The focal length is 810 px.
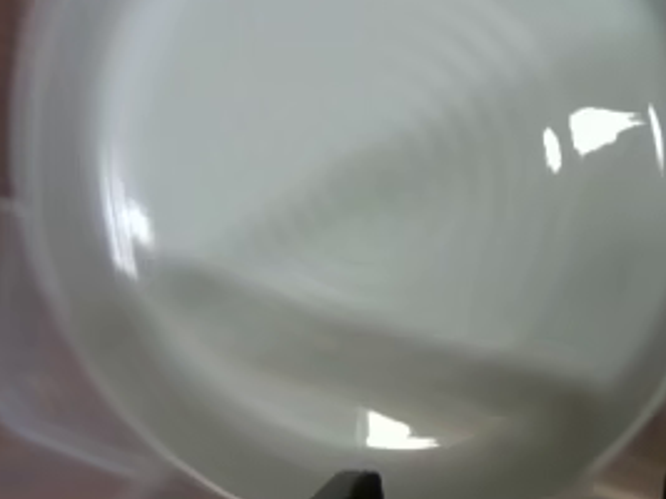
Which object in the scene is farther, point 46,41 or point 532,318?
point 46,41

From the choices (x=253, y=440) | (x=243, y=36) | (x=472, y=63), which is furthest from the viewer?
(x=253, y=440)

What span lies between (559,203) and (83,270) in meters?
0.141

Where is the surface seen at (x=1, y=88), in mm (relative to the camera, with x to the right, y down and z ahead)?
(-102, -52, 283)

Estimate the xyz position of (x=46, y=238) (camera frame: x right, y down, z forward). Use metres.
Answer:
(-0.080, -0.004, 0.257)

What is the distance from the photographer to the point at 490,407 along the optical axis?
0.719 ft

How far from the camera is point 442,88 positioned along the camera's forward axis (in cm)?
20.1

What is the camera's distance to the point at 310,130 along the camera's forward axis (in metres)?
0.218

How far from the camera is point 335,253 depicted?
8.72 inches

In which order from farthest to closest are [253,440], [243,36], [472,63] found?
1. [253,440]
2. [243,36]
3. [472,63]

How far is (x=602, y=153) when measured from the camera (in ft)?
0.639

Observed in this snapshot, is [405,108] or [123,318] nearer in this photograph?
[405,108]

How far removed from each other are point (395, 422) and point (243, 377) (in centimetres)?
4.6

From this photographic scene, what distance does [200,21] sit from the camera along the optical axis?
22.8 centimetres

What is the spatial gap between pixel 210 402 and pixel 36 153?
0.285ft

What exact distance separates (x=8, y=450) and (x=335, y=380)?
134 mm

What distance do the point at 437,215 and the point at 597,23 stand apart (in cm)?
6.3

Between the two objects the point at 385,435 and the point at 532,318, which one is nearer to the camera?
the point at 532,318

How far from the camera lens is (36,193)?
254mm

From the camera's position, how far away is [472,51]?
0.196 m

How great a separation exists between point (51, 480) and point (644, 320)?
0.206 m

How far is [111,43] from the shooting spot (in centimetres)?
23.7

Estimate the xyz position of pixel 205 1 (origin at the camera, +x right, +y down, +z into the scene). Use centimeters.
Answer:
(-3.3, -6.6, 22.6)
